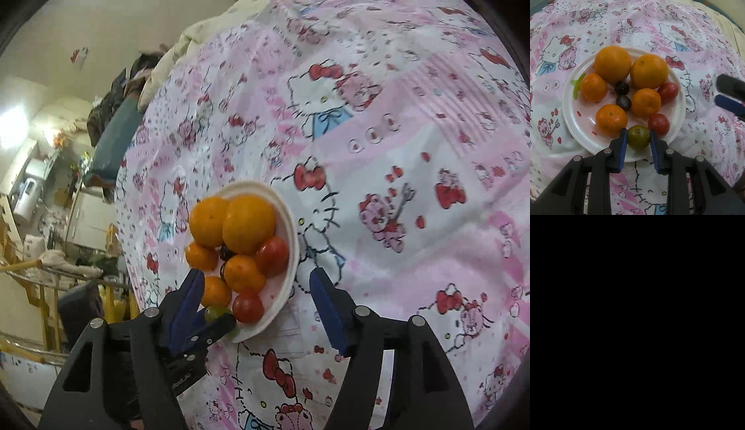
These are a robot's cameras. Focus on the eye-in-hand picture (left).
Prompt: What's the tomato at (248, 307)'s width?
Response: 3.2 centimetres

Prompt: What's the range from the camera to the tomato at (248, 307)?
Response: 18.2 centimetres

